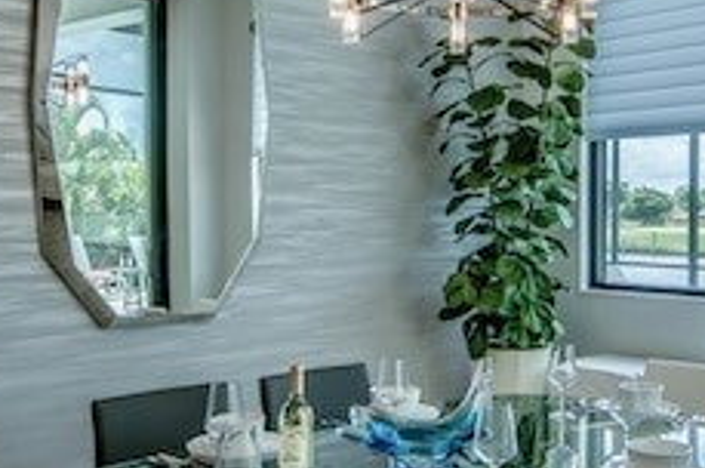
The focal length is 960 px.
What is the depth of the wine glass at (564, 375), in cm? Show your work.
Endpoints: (565, 342), (558, 409)
True span ≈ 20.6 cm
Apparent span = sqrt((565 - 558)^2 + (409 - 342)^2) = 67 px
Distance from the camera = focal length * true span / apparent span = 960 * 20.6 / 67 = 295.2 cm
